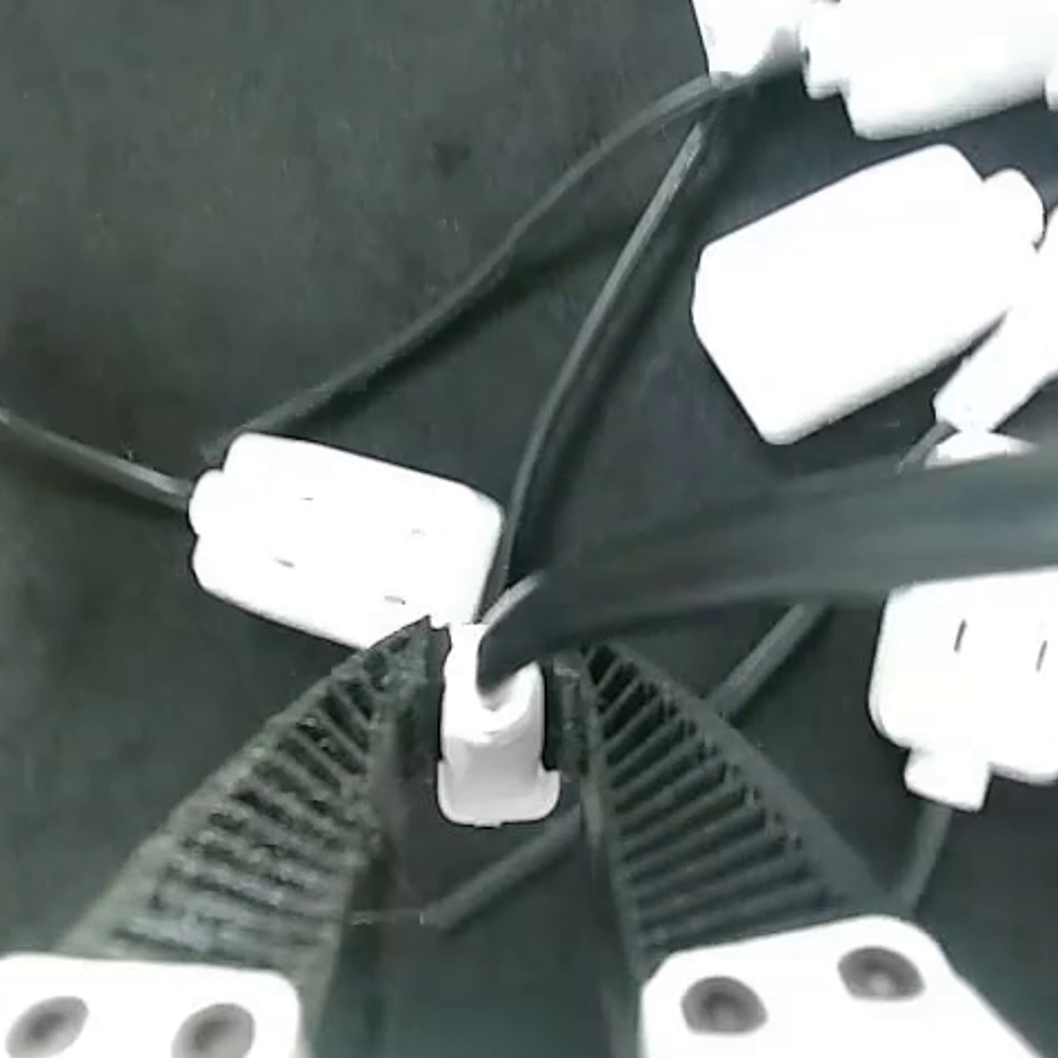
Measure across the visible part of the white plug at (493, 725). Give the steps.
Physical size ≈ 1.2 cm
Opposite edges: (441, 725), (543, 725)
Size in the image = 543 − 441 = 102 px
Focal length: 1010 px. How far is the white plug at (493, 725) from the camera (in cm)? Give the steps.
Distance from the camera = focal length × physical size ÷ size in the image = 1010 × 1.2 ÷ 102 = 11.9 cm
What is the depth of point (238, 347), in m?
0.200
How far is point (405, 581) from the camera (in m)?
0.164
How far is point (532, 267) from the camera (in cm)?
19.1
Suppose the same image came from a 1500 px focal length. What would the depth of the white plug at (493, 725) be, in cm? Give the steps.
Distance from the camera = focal length × physical size ÷ size in the image = 1500 × 1.2 ÷ 102 = 17.6 cm
